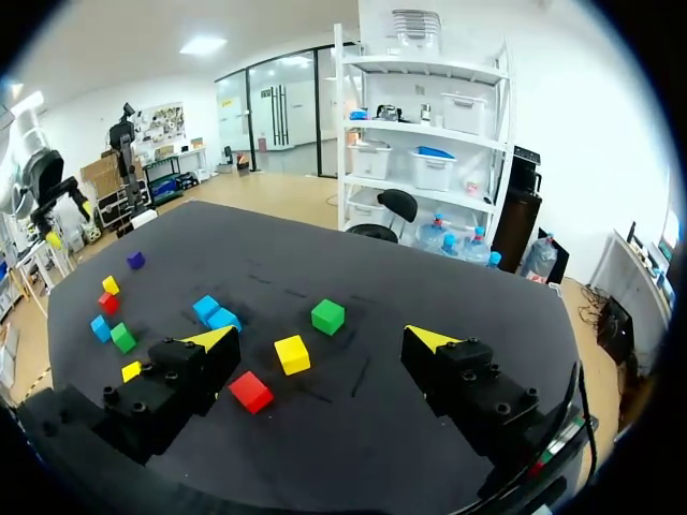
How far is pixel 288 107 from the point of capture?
10.329ft

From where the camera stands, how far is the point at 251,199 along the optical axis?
2846mm

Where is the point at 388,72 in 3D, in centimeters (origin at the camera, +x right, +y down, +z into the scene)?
(48.0, -141.5, 135.7)

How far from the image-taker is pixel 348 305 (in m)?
0.320

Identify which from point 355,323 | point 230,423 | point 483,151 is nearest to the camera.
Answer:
point 230,423

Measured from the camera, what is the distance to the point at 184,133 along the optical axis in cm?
323.3

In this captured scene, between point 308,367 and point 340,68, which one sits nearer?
point 308,367

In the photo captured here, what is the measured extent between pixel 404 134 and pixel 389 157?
39.8 centimetres

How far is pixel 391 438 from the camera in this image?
15.7 cm

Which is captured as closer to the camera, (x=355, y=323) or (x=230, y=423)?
(x=230, y=423)

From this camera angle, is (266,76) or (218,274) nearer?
(218,274)

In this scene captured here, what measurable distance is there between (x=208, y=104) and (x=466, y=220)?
15.672 ft

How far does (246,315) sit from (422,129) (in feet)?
4.504

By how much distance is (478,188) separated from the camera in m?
1.306

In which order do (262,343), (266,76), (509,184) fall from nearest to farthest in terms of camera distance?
(262,343)
(509,184)
(266,76)

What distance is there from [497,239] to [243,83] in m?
4.440

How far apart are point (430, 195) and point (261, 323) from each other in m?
1.352

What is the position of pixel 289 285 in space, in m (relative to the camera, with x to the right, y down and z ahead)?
(-0.062, 0.059, 0.357)

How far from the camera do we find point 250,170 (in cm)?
398.5

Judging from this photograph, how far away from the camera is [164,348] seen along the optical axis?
0.062 metres

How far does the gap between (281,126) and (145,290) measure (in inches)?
147.58

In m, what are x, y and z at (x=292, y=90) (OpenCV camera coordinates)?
(-0.562, -2.525, 2.936)

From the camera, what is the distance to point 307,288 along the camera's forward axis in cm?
35.3
